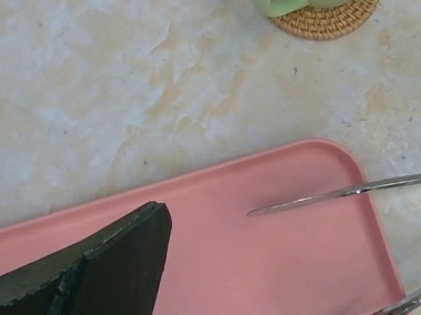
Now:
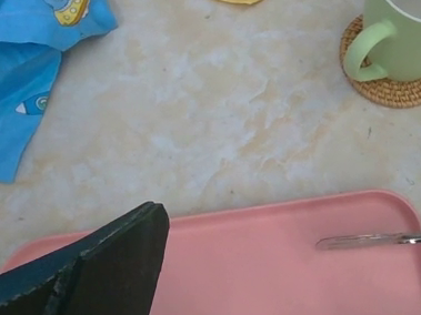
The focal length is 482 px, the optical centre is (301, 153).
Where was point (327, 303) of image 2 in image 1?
[269, 271]
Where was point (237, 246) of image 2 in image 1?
hidden
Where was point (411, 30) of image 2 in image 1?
out of view
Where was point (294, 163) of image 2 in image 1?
[214, 119]
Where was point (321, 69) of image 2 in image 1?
[231, 2]
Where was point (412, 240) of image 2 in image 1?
[356, 190]
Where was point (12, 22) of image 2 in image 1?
out of view
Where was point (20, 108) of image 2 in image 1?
out of view
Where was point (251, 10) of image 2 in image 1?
out of view
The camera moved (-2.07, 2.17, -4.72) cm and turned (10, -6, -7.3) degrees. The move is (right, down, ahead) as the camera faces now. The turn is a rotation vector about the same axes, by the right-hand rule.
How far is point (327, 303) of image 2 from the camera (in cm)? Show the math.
Same point in image 1: (269, 271)
Lens distortion: small
With the camera's turn undone = (269, 271) rotated by (-10, 6, 7.3) degrees = (298, 362)
Disparity in y = 362 - 303 = 59 px
Pixels from centre = 362 - 153 = 209 px
Depth = (focal length × move down - pixels from centre × move ahead) / disparity = (482 × 2.17 - 209 × (-4.72)) / 59 = (1045.94 - (-986.48)) / 59 = 2032.42 / 59 = 34.4 cm
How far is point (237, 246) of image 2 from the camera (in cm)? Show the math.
Same point in image 1: hidden, so can't triangulate
Depth ≈ 35.5 cm
